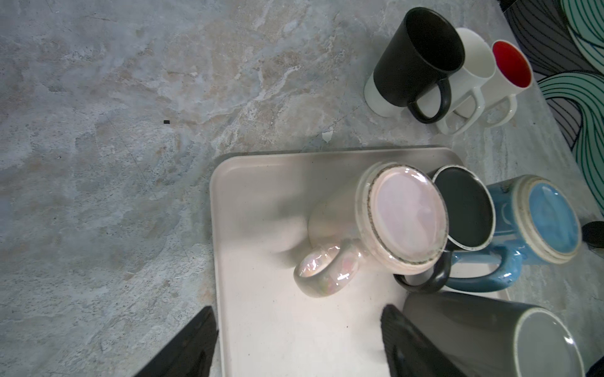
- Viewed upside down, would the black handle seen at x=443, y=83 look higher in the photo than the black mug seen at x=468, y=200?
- No
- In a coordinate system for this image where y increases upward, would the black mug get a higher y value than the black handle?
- No
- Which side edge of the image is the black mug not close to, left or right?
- Left
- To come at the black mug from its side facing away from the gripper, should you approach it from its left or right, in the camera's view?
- Right
